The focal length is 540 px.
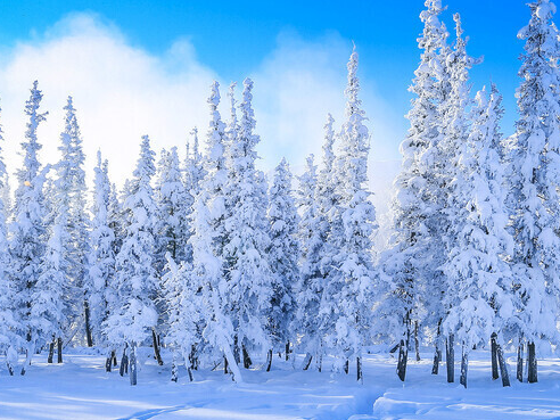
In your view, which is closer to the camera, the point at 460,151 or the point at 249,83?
the point at 460,151

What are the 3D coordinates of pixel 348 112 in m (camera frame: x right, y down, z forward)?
(4.03, -5.58, 32.99)

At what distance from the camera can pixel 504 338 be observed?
26982 mm

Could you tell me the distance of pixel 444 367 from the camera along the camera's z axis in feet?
129

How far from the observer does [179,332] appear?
30.1m

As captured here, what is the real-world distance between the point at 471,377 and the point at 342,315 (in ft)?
29.4

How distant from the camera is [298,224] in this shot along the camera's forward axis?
1495 inches

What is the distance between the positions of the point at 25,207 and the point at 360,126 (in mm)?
23800

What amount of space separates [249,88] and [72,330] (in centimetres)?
3013

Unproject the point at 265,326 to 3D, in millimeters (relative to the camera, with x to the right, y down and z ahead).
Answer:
(-987, 7965, 35731)

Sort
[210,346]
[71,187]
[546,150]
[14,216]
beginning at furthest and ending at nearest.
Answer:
[71,187] → [14,216] → [210,346] → [546,150]

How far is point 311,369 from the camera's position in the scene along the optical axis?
125ft

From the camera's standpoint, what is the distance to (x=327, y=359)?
43563mm

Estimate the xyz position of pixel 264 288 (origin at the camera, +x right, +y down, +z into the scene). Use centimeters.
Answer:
(-99, 504, 3345)

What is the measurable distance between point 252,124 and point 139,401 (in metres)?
18.3

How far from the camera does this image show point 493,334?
2612 cm

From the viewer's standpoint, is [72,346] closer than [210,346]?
No

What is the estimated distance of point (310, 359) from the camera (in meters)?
38.2

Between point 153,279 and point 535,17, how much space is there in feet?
81.1

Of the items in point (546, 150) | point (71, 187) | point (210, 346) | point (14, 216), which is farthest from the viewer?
point (71, 187)

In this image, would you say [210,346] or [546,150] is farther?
[210,346]

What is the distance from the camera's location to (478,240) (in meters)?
25.5

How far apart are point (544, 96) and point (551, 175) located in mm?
3889
